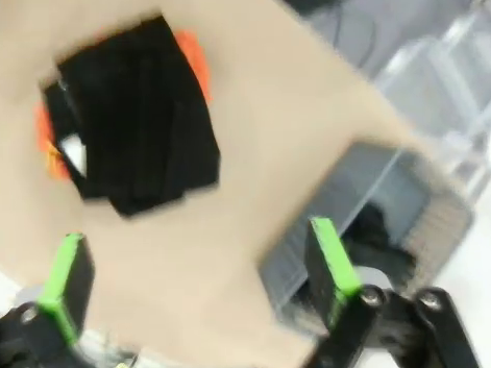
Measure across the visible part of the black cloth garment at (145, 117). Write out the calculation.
Actual size ≈ 14.1 cm
Edges: (84, 144), (201, 93)
Apparent size = √((201 − 84)² + (144 − 93)²) = 128 px
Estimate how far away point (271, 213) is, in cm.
56.7
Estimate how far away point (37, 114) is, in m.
0.487
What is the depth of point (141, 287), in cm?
55.8
